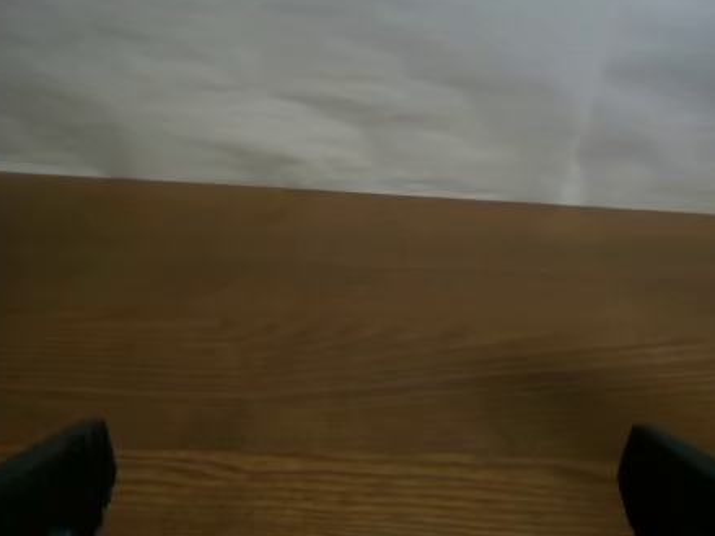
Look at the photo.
Query: the spot at pixel <103, 220> or the spot at pixel <507, 339> nearer to camera
Answer in a sentence.
Result: Between the spot at pixel <103, 220> and the spot at pixel <507, 339>, the lens is nearest to the spot at pixel <507, 339>.
Query: What's the camera depth reading for the spot at pixel <421, 398>? Round it. Answer in a sentence.
Result: In camera coordinates, the spot at pixel <421, 398> has a depth of 35 centimetres.
Query: camera to the spot at pixel <56, 188> distance pls
Round it. Answer in a sentence.
Result: From the lens, the spot at pixel <56, 188> is about 60 centimetres away.
Query: From where this photo was taken, how far away is the spot at pixel <122, 399>? Round it. Answer in a sentence.
Result: Seen from the camera, the spot at pixel <122, 399> lies at a depth of 33 centimetres.
Query: Range to the spot at pixel <118, 364>? Round it. Answer in a sentence.
Result: The range from the camera to the spot at pixel <118, 364> is 36 centimetres.
Query: What is the true 3D distance from the spot at pixel <122, 399> to the spot at pixel <56, 188>? Round it. Answer in a sentence.
Result: The direct distance between the spot at pixel <122, 399> and the spot at pixel <56, 188> works out to 37 centimetres.
